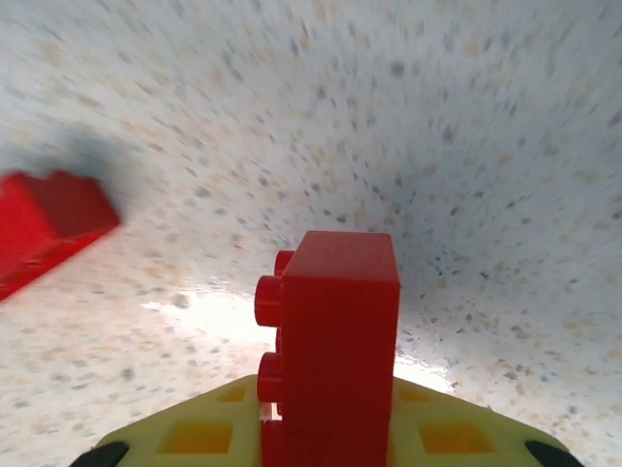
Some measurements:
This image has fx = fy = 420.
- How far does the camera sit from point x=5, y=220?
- The camera is 4.4 inches from point x=5, y=220.
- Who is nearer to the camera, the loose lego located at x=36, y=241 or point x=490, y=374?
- The loose lego located at x=36, y=241 is in front.
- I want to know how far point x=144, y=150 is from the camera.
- Around 5.3 inches.
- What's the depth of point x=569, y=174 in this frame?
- That's 4.7 inches.
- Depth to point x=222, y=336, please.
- The camera is 5.6 inches from point x=222, y=336.
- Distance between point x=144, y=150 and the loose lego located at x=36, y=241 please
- 1.7 inches
